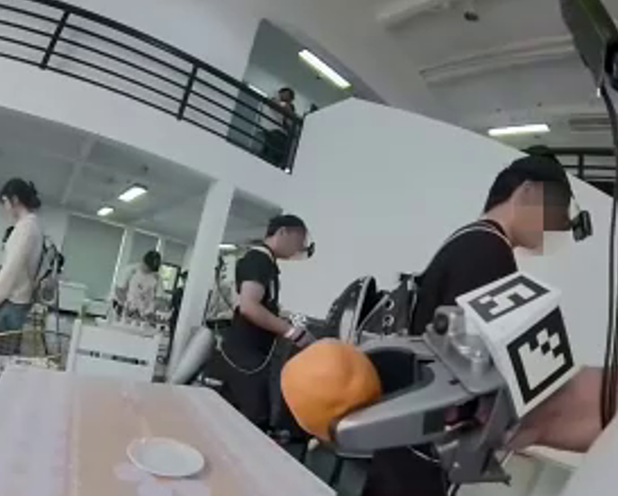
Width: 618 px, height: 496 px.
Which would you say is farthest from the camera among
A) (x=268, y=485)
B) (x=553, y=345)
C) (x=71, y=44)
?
(x=71, y=44)

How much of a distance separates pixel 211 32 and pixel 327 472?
479.0 cm

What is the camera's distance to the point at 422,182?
3.04 meters

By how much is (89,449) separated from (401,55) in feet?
23.24

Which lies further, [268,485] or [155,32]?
[155,32]

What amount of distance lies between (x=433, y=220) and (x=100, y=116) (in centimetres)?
314.8

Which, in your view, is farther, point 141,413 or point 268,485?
point 141,413

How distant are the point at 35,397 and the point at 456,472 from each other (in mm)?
852

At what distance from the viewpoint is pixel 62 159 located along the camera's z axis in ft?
13.22

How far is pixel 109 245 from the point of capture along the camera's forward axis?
6.32 meters

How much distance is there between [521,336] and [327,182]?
3848 millimetres

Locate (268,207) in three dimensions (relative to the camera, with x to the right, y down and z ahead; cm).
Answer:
(-52.4, -54.5, 457.1)

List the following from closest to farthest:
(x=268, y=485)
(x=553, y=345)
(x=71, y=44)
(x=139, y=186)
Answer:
(x=553, y=345) → (x=268, y=485) → (x=71, y=44) → (x=139, y=186)

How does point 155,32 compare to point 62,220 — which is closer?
point 155,32

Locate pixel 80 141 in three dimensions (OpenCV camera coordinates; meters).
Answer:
(-2.538, -1.371, 3.469)

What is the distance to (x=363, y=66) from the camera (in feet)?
17.62

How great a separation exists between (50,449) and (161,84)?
12.892 ft

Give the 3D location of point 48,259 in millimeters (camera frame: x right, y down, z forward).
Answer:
(-1636, -11, 1813)

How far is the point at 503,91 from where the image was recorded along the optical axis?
606.1 cm

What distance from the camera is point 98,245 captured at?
20.244 ft

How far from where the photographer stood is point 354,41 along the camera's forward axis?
17.144 feet

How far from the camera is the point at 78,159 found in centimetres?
399.5

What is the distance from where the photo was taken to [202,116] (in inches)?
153.49
